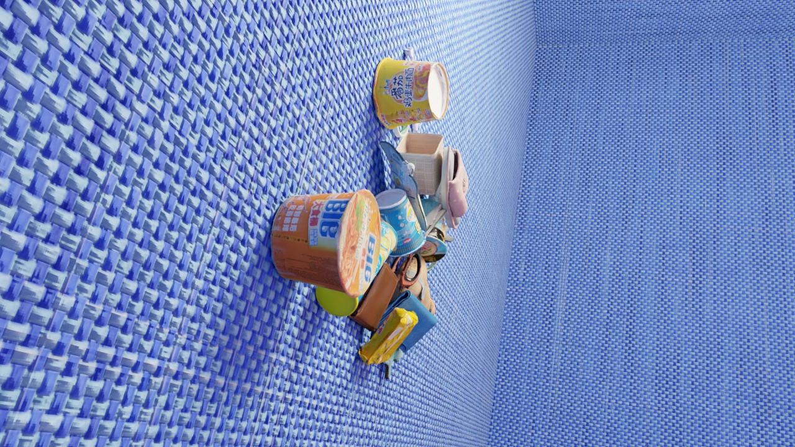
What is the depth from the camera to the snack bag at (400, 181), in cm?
114.6
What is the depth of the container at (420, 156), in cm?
125.6
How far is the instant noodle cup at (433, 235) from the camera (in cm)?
129.9
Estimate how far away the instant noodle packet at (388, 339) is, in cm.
111.8
